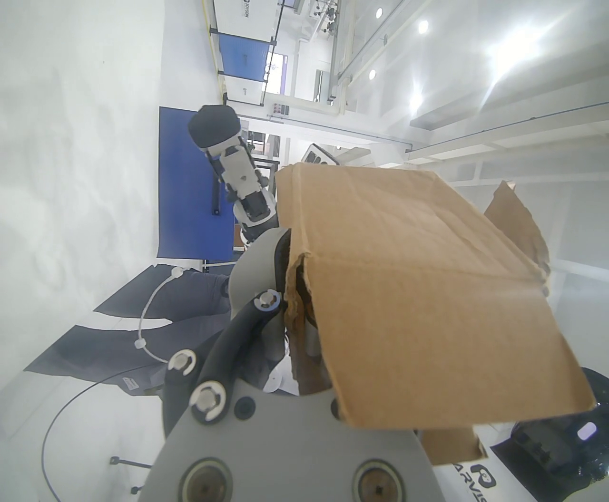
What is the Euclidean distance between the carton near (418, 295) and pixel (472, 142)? Estimated: 595.8 cm.
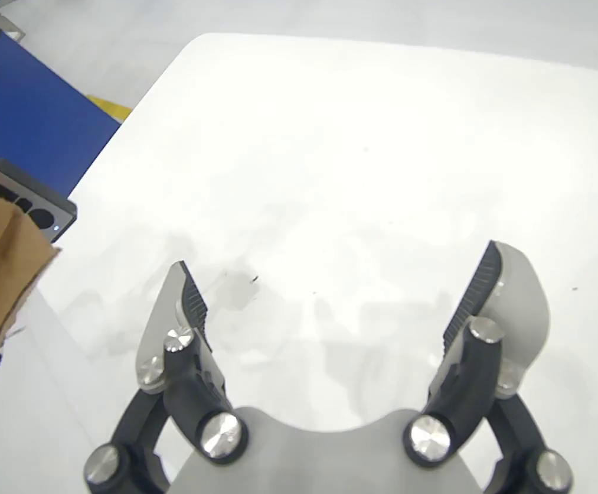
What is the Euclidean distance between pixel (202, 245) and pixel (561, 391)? Estimated: 40.1 cm.
